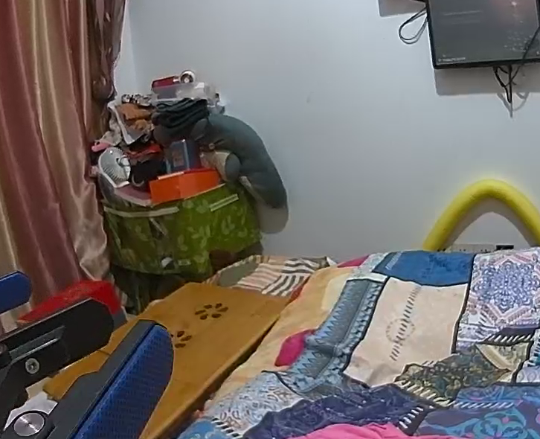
[request] I'd like the distance from the camera to the cluttered green bin @ (182, 219). Give it in m. Digits only.
[reply] 1.71
[request] Okay, the bedspread @ (494, 302) versus the point at (54, 335): which one's closer to the camera?
[reply] point at (54, 335)
[request] Quick one: the point at (370, 283) or the point at (80, 167), which is farther out from the camera?
[reply] point at (80, 167)
